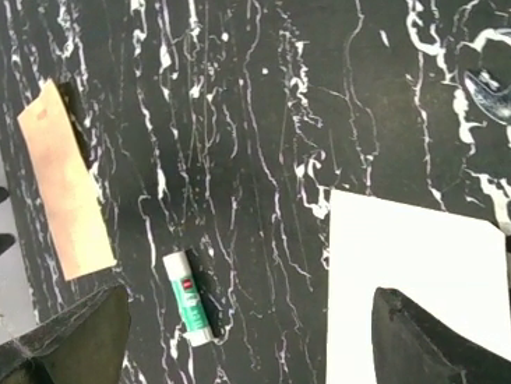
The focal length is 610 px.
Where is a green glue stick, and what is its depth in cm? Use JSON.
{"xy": [200, 335], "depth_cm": 52.0}
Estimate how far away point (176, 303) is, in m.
0.567
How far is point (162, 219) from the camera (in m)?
0.554
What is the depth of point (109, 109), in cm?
58.5
